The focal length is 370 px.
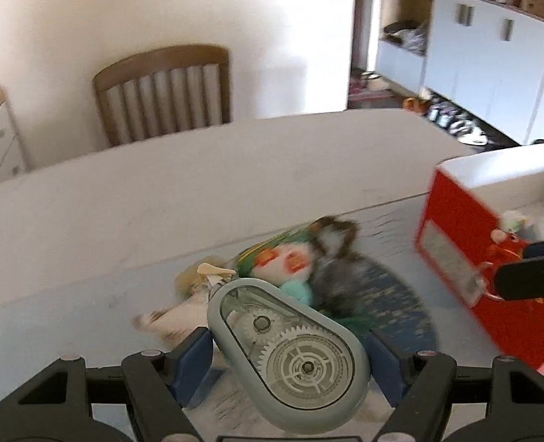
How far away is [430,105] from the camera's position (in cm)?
243.2

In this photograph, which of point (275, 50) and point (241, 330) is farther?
point (275, 50)

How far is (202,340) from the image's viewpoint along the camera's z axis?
0.407 feet

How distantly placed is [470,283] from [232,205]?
0.954 ft

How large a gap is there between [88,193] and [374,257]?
0.40 metres

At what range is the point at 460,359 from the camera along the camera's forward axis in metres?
0.28

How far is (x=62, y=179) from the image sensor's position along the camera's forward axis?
523 mm

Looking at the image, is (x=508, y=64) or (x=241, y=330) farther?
(x=508, y=64)

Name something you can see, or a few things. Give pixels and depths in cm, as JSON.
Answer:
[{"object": "grey tape dispenser", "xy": [293, 352], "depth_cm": 13.4}]

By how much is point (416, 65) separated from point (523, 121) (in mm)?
1014

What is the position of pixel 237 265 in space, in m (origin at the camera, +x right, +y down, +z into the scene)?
(-0.033, 0.042, 0.349)

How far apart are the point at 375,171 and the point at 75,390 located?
1.633ft

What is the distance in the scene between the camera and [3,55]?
85.4 centimetres

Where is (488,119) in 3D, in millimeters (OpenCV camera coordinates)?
(1366, -677, 2000)

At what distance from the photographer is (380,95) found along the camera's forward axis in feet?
9.03

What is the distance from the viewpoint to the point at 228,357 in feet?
0.45

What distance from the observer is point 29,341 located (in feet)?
0.99

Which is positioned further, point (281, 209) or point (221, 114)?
point (221, 114)
